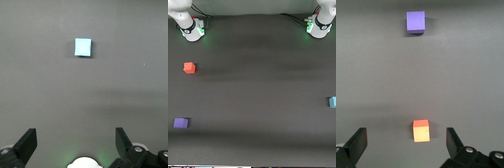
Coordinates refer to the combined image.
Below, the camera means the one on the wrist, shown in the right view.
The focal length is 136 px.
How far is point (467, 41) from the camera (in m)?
0.52
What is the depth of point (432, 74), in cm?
54.5
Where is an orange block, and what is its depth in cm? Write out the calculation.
Pixel: (421, 131)
Edges: (420, 120), (421, 141)
Span in the image = sqrt((421 - 420)^2 + (141 - 120)^2) = 21 px
Physical span: about 8.4 cm
Distance from the camera = focal length * physical span / span in the image = 136 * 8.4 / 21 = 54.4 cm
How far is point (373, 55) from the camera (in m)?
0.54
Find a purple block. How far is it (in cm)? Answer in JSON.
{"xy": [416, 22], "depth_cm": 45.9}
